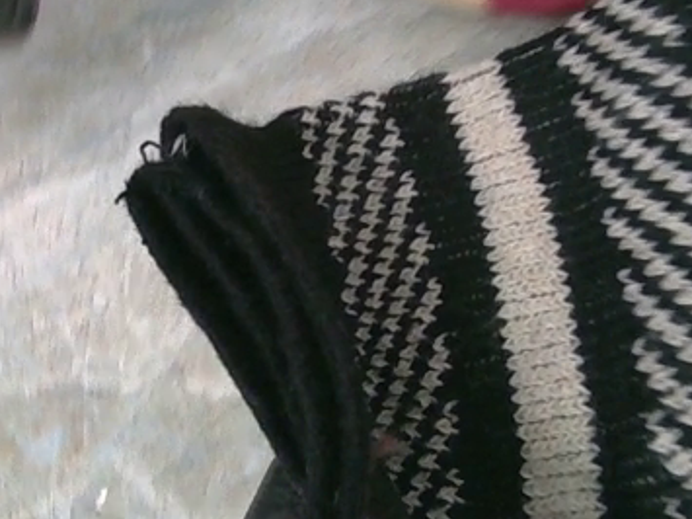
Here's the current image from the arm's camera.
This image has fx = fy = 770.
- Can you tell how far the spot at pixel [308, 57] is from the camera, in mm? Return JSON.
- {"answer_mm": 142}
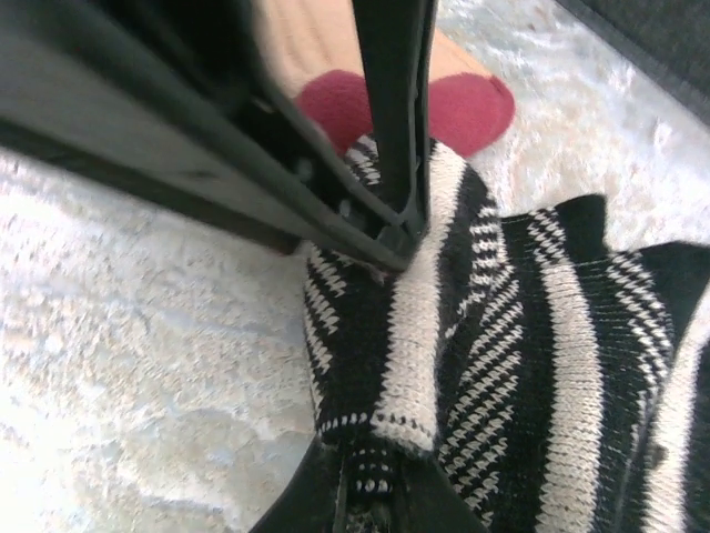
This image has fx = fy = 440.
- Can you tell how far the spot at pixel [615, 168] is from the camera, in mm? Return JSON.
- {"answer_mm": 177}
